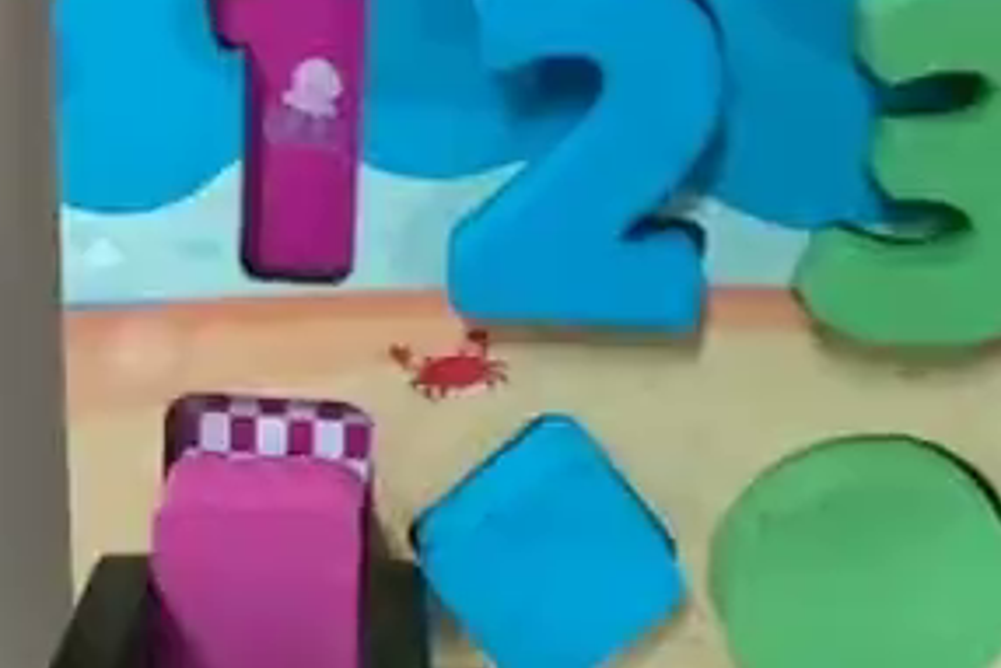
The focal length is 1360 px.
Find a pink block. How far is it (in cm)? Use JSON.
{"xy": [253, 536], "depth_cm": 13.6}
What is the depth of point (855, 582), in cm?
13.9
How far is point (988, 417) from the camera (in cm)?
13.4
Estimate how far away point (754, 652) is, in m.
0.141
